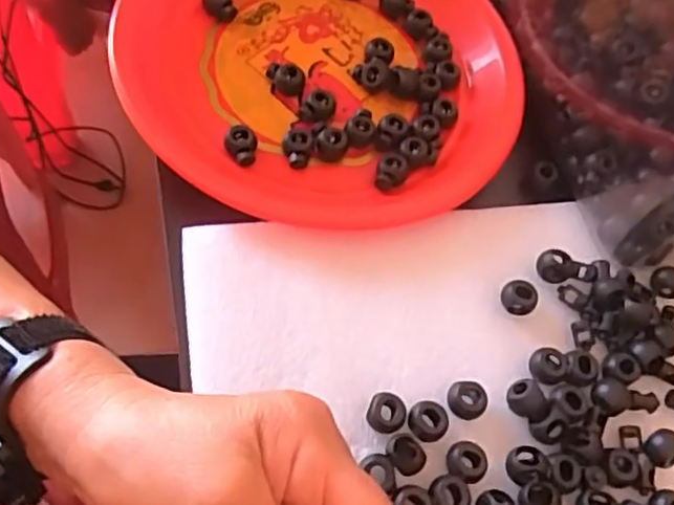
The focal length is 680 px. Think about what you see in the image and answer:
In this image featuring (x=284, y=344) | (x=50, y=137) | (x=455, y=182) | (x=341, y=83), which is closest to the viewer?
(x=284, y=344)

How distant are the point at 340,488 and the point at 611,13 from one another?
339mm

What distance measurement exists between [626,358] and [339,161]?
7.02 inches

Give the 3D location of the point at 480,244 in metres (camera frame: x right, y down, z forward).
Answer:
(0.075, -0.004, 0.359)

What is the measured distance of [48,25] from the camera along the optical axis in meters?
1.061

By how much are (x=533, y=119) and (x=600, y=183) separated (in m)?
0.055

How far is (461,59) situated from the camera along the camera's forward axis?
416 mm

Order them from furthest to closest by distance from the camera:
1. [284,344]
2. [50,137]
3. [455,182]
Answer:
[50,137]
[455,182]
[284,344]

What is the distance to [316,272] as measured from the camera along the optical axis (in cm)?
33.6

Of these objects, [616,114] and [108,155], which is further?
[108,155]

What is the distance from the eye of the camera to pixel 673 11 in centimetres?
40.1

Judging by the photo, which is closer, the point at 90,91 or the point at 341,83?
the point at 341,83

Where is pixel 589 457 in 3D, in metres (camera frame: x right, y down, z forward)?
(0.112, 0.091, 0.305)

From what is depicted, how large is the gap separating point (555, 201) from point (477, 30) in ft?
0.385

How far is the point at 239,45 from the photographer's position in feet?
1.321

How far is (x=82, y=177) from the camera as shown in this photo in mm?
1133

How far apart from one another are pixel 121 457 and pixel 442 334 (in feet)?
0.544

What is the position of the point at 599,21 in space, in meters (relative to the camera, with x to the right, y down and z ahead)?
(0.157, -0.139, 0.414)

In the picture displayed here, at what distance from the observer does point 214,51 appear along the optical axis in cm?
39.8

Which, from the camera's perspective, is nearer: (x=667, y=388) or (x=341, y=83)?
(x=667, y=388)

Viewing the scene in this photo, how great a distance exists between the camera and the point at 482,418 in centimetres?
31.6

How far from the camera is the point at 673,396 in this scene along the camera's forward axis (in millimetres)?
337

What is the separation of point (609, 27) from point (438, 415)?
258 mm
